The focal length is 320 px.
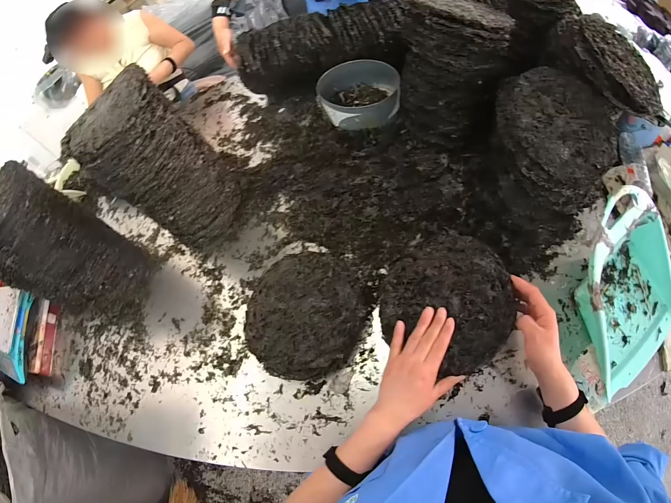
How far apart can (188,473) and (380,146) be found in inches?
60.71

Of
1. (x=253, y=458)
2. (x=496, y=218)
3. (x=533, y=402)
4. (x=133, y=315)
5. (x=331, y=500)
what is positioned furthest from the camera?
(x=133, y=315)

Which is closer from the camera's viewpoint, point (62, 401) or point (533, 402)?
point (533, 402)

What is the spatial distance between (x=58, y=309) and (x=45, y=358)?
17.7 cm

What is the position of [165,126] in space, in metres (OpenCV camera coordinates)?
(-0.280, -0.213, 0.447)

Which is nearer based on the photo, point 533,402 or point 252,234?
point 533,402

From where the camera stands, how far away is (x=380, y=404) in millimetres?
372

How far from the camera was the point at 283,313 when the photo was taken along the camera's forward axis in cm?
51.1

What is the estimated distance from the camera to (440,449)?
271mm

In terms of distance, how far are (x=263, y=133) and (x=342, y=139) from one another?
0.811 ft

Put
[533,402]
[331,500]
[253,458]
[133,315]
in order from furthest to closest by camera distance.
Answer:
[133,315] > [253,458] > [533,402] > [331,500]

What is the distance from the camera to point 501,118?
40.3cm

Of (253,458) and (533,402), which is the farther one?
(253,458)

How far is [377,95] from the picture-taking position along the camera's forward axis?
76.6 cm

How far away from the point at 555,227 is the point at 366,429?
0.440 metres

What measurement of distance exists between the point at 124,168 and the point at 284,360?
0.411 metres

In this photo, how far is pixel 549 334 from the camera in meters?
0.337

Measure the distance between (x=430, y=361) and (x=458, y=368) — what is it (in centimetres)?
5.0

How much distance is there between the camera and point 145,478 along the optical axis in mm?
933

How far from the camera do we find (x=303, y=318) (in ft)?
1.645

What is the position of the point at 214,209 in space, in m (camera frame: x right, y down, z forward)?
(-0.250, -0.088, 0.622)

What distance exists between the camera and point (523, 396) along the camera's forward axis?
41.8 centimetres

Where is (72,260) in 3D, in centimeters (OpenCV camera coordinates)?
(-56.4, 2.2, 51.0)
